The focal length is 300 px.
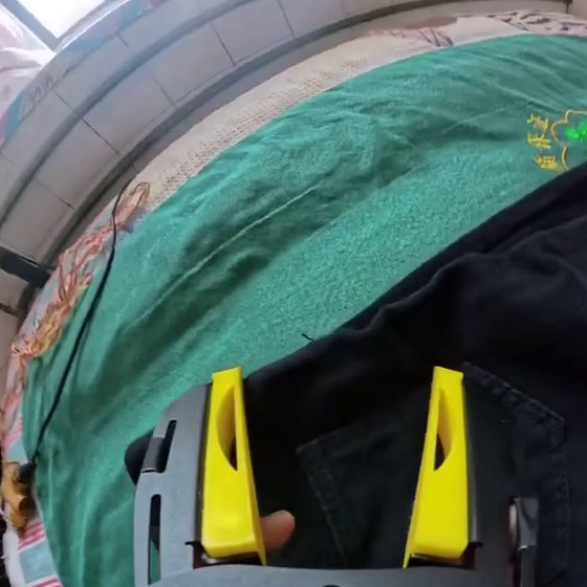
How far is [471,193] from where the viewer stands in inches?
11.38

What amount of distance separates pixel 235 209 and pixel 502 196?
316 mm

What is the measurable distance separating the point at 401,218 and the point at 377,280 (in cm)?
8.4

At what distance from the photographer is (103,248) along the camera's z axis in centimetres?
53.3

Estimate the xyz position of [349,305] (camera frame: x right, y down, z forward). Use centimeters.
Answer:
(5.2, 1.0, 27.5)

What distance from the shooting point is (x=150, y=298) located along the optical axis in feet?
1.242

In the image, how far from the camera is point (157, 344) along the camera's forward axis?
1.185 ft

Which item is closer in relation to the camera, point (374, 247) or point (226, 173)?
point (374, 247)

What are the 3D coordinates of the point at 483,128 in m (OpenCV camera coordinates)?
(0.239, -0.243, 0.325)

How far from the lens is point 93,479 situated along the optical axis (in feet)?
1.039

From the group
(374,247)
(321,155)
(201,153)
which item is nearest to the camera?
(374,247)

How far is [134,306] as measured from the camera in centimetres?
38.7

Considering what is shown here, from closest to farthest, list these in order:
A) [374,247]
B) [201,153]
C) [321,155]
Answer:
[374,247] < [321,155] < [201,153]

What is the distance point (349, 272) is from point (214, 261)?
0.171 m

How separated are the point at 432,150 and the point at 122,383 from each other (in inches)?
19.99

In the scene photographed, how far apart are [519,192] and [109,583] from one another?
72.5 centimetres

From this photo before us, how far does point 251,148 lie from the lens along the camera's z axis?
442 millimetres

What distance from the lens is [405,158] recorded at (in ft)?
1.135

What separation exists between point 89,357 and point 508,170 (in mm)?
621

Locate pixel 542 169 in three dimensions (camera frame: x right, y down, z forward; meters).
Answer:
(0.288, -0.177, 0.271)

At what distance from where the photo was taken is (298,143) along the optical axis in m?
0.403

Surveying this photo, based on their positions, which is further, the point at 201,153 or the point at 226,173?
the point at 201,153

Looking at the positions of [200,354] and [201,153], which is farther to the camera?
[201,153]
